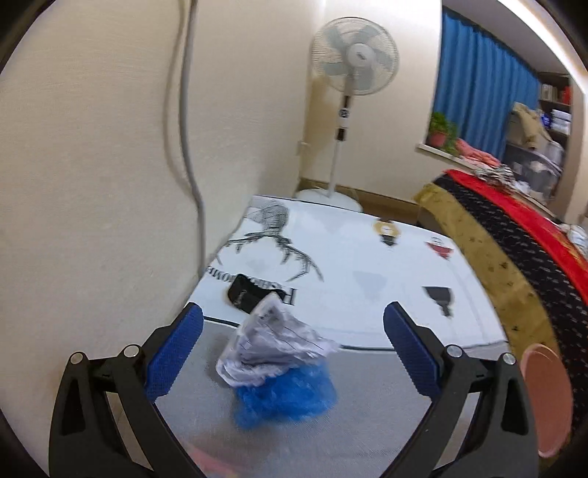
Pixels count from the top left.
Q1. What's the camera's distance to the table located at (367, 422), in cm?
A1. around 14.9 cm

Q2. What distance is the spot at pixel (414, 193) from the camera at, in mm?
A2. around 1422 mm

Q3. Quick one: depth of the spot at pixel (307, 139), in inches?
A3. around 52.4 in

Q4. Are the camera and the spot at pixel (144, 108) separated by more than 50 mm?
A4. yes

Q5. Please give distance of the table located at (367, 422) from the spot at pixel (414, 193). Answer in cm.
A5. around 157.3 cm

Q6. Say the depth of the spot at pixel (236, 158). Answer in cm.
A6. around 33.1 cm

